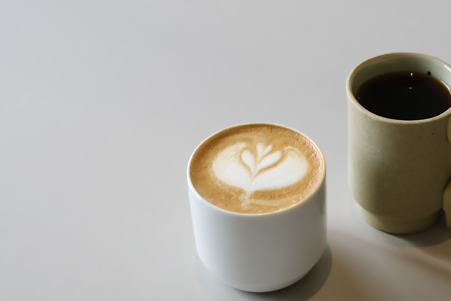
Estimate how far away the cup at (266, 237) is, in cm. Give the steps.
Opposite edges: (256, 123), (256, 292)
Physical size ≈ 10.6 cm
Size in the image = 292 − 123 = 169 px
Focal length ≈ 1110 px
Depth = focal length × physical size / size in the image = 1110 × 10.6 / 169 = 69.6 cm
